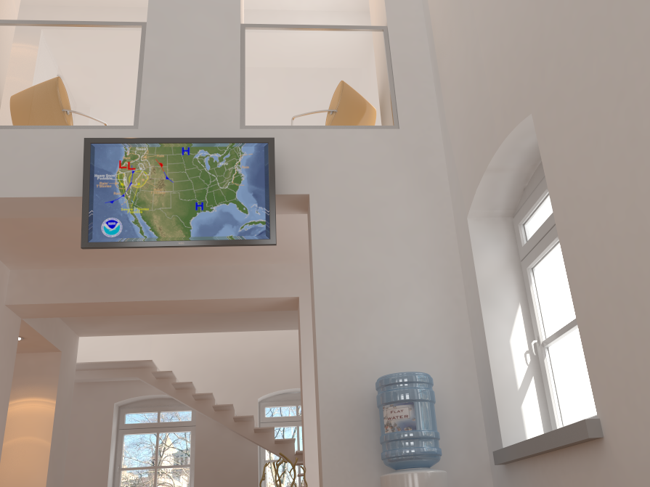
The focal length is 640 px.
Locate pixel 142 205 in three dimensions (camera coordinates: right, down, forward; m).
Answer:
(-1.33, -0.28, 4.71)

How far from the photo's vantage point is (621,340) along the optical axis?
8.62 feet

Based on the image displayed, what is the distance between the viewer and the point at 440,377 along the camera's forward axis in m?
4.49

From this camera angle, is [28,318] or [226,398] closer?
[28,318]

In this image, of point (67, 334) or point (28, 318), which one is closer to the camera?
point (28, 318)

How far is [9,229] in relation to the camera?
622cm

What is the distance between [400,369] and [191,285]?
340cm

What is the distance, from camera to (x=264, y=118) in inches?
208

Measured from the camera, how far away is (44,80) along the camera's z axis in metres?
5.28

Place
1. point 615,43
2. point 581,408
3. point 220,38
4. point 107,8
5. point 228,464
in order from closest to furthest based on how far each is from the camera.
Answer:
point 615,43 → point 581,408 → point 220,38 → point 107,8 → point 228,464

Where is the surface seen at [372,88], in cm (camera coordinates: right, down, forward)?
(40, -133, 548)

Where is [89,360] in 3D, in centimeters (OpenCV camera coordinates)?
(-387, 192, 1071)

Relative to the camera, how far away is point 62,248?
21.9 feet

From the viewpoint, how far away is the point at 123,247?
4.65m

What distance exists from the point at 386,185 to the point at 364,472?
2152mm

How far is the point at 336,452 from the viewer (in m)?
4.25

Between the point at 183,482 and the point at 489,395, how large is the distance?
9247 mm

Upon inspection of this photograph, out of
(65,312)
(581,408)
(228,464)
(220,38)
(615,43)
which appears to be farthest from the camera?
(228,464)

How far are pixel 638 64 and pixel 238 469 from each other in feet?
30.1

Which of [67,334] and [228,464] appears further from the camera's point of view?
[228,464]

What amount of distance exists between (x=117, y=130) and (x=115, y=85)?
0.46 metres

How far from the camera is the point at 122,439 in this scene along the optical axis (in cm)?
1057

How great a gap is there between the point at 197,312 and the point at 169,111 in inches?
119
